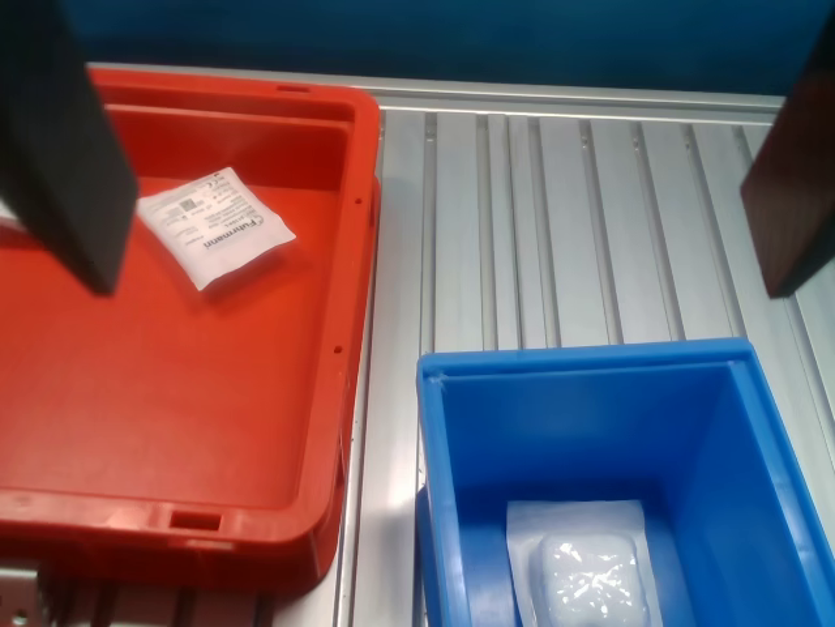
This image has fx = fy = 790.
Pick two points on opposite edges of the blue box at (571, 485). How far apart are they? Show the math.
Real span ≈ 15.1 cm
Endpoints: (427, 488), (804, 482)
Span in the image = √((804 - 427)² + (488 - 482)²) = 377 px
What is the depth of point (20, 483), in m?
0.432
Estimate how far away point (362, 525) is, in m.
0.429
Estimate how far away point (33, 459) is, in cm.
44.0
